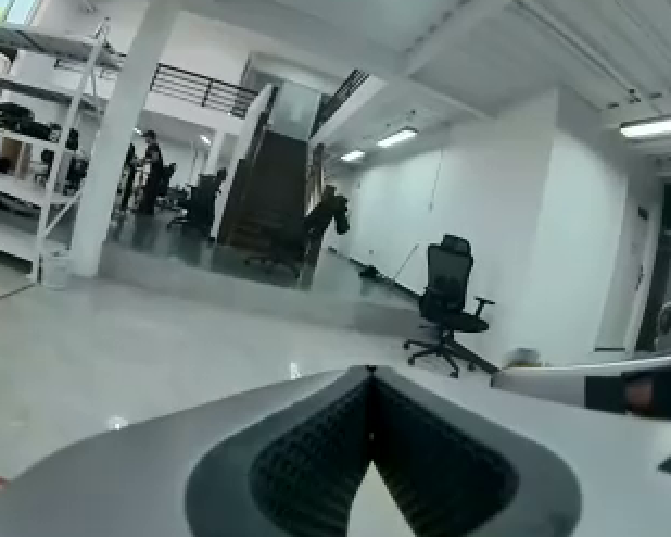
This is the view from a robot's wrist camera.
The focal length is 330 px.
- Find the distance between pixel (x=111, y=203) and the camera.
- 259 cm.
- please estimate depth for pixel (x=513, y=144)
- 293 cm.
- Please compute the straight-line distance between pixel (x=400, y=135) and pixel (x=413, y=161).
- 79 cm.
- How far from the camera would you say pixel (x=413, y=161) is?
- 493 cm.
- Next: pixel (x=324, y=42) or pixel (x=400, y=135), which is closer to the camera?
- Pixel (x=324, y=42).
- How much distance separates the camera from pixel (x=444, y=261)?
- 297 cm.
